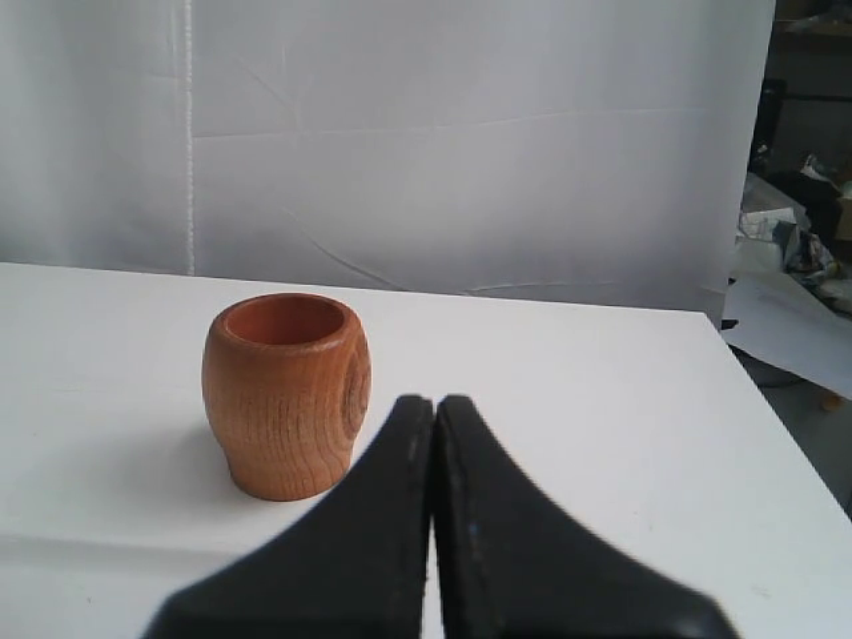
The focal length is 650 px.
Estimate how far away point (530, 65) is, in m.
0.742
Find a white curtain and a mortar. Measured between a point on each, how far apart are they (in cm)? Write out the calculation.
White curtain: pixel (466, 133), depth ≈ 77.6 cm
Mortar: pixel (286, 394), depth ≈ 38.3 cm
Offset across the image ≈ 28.0 cm
Depth offset = 77.6 - 38.3 = 39.3 cm
Total distance = sqrt(offset across the image^2 + depth offset^2) = sqrt(28.0^2 + 39.3^2) = 48.3 cm
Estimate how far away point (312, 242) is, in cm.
83.8
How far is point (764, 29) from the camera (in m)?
0.724
